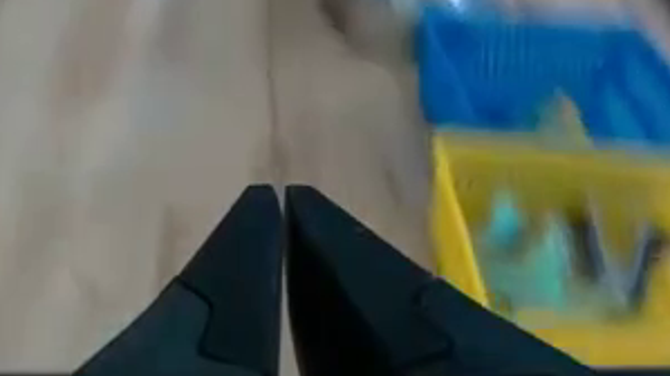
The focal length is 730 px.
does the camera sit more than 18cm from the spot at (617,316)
yes
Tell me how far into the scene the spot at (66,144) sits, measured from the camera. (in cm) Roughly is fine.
~39cm
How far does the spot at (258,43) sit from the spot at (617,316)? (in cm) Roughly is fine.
~27cm
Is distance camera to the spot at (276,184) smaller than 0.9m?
yes
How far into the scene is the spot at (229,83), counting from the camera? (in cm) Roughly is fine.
~46cm
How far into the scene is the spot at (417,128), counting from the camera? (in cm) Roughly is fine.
~47cm
